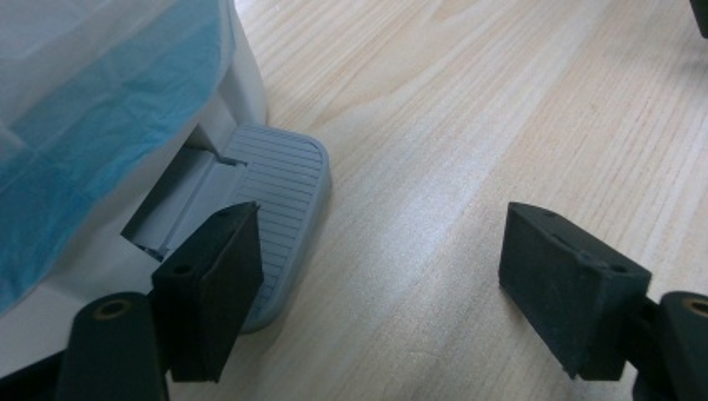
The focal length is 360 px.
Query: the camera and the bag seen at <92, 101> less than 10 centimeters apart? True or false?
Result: true
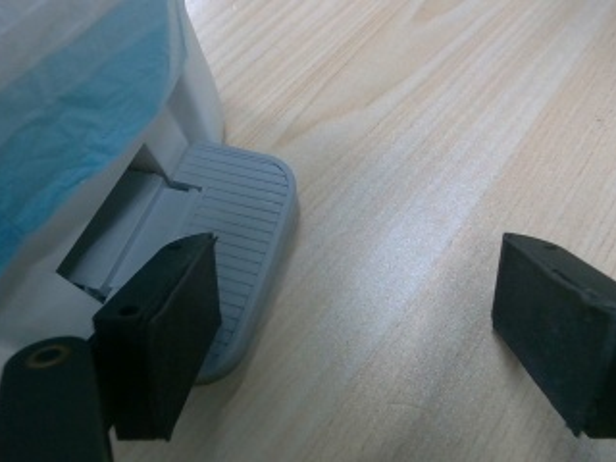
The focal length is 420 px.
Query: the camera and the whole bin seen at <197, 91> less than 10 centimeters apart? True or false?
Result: false
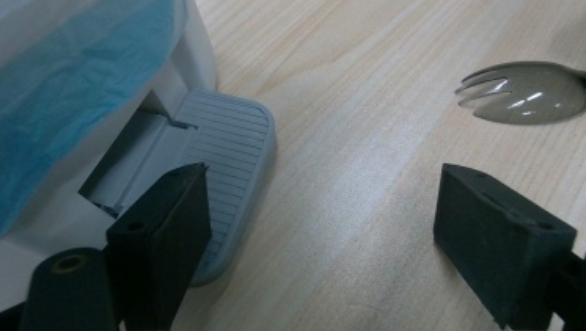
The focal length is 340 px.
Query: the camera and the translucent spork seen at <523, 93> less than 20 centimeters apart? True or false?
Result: true
